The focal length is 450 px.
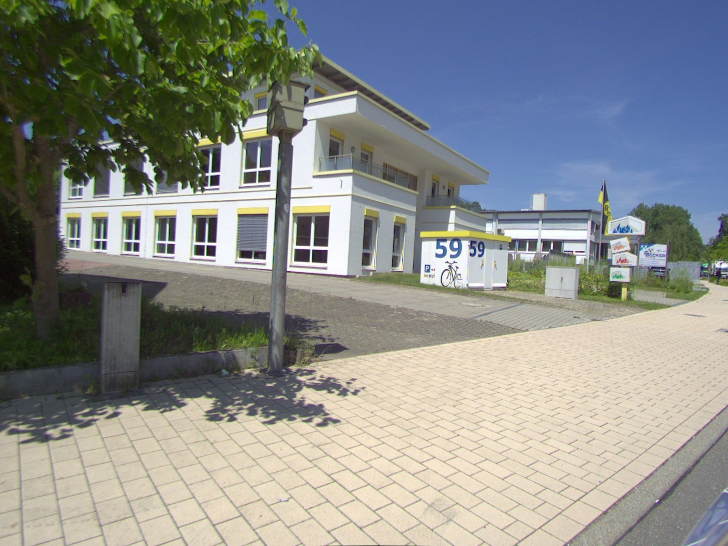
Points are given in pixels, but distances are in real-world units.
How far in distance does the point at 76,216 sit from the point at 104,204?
397cm

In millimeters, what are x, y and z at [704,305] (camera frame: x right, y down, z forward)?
(12733, 1191, 16597)

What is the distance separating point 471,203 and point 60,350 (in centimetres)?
2797

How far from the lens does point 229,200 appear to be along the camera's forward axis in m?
23.0

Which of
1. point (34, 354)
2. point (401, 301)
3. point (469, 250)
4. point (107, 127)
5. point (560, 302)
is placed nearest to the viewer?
point (107, 127)

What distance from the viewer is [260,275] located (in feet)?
59.4

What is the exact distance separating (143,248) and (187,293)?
17796mm

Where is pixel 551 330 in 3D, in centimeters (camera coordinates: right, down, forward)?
(380, 112, 909)

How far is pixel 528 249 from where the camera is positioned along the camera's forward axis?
1983 inches

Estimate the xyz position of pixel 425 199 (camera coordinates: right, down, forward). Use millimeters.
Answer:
(3890, -4461, 28575)

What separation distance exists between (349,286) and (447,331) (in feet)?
23.4

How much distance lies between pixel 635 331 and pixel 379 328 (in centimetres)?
554

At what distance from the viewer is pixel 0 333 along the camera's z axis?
507cm

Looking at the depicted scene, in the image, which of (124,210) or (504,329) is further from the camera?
(124,210)

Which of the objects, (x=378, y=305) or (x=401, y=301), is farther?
(x=401, y=301)

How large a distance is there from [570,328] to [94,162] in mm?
9087

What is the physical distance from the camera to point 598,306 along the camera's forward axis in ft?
45.6

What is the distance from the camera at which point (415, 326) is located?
28.8 feet

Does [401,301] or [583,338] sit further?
[401,301]

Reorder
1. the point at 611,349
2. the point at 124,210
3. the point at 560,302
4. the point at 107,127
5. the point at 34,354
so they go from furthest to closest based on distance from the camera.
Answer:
the point at 124,210, the point at 560,302, the point at 611,349, the point at 34,354, the point at 107,127

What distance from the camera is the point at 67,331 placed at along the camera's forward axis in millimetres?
5052

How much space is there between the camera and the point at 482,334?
833 centimetres

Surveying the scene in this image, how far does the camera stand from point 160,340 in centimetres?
548
